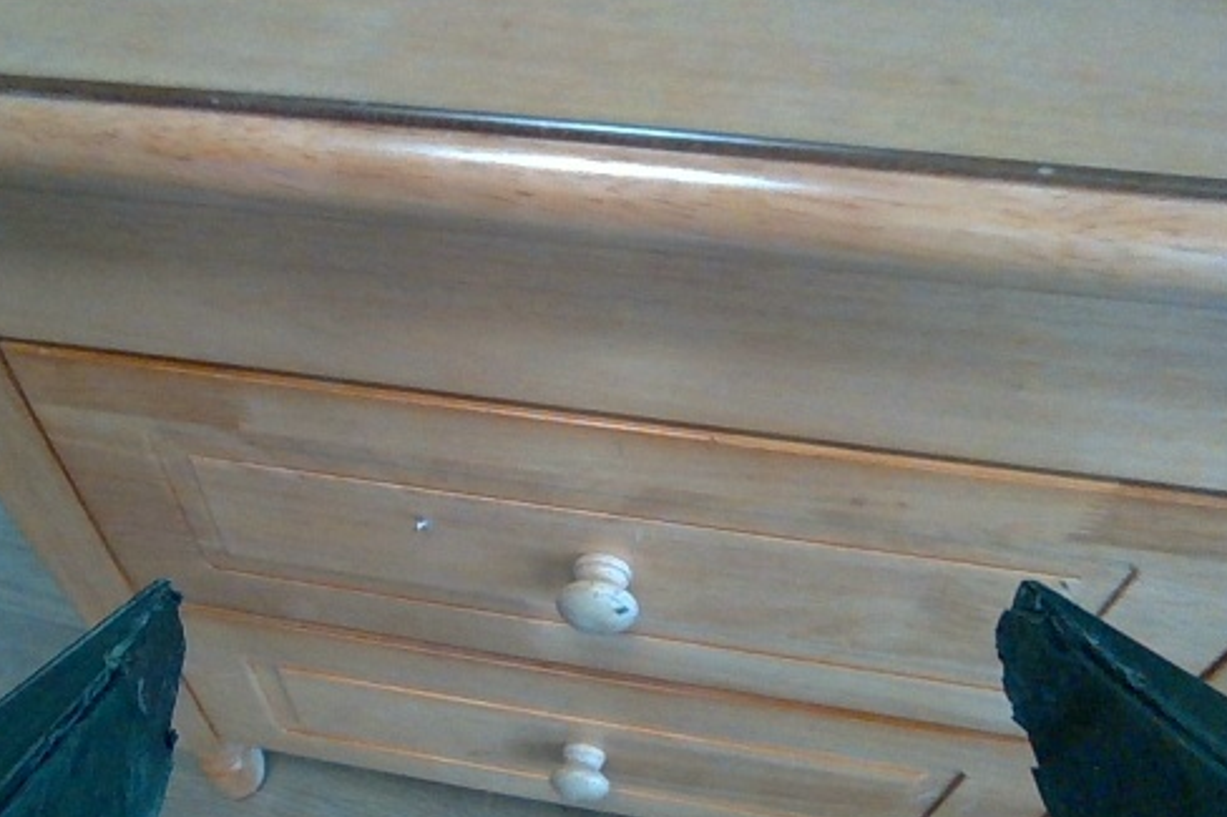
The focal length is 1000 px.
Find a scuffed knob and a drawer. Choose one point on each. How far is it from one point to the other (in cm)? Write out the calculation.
Scuffed knob: at (597, 602), depth ≈ 30.1 cm
Drawer: at (803, 571), depth ≈ 29.9 cm
Gap in the image plane ≈ 6.2 cm
Depth gap = 30.1 - 29.9 = 0.2 cm
Total distance = sqrt(gap in the image plane^2 + depth gap^2) = sqrt(6.2^2 + 0.2^2) = 6.2 cm
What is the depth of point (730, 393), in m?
0.250
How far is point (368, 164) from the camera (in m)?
0.205
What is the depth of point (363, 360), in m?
0.268
